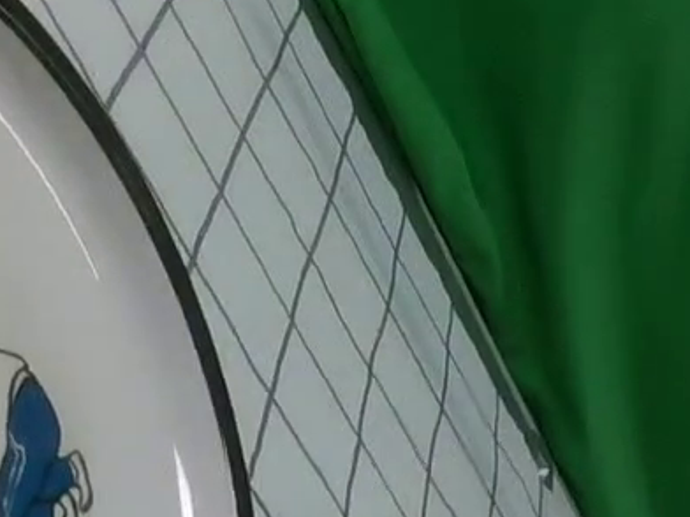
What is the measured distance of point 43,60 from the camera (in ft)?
1.08

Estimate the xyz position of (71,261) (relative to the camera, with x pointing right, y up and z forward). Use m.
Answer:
(-0.057, -0.001, 0.338)

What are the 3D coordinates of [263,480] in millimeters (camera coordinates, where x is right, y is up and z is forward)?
(-21, -59, 422)

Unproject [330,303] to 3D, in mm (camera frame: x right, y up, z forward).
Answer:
(-5, -14, 514)

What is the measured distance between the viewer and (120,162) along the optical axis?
345 millimetres

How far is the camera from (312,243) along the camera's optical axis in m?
0.52

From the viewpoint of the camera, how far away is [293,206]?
50.9cm

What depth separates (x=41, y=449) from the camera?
31.3 centimetres

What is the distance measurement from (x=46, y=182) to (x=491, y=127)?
34.3 centimetres

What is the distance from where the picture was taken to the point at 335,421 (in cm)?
48.6

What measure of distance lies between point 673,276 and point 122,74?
12.94 inches

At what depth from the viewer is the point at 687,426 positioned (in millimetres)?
704

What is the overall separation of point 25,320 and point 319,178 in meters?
0.23

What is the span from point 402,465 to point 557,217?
174 mm

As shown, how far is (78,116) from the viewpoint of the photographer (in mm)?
337

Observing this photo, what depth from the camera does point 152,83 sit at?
0.43m
